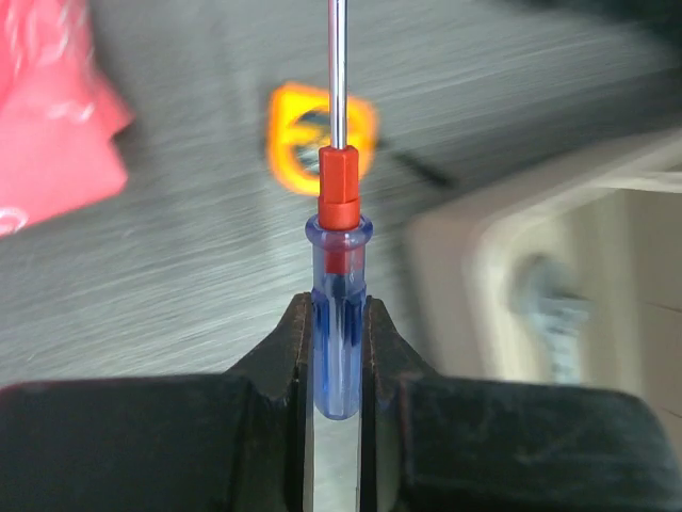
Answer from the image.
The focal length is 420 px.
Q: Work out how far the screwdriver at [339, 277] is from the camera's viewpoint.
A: Around 127 millimetres.
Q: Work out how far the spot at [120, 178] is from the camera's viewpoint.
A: Around 197 millimetres.
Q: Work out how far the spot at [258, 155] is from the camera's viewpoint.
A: Around 251 millimetres.
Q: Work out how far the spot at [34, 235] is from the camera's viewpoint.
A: Around 224 millimetres.
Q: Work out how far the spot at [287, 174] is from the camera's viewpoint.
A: Around 240 millimetres.
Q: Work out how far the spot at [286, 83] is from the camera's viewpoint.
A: Around 246 millimetres.
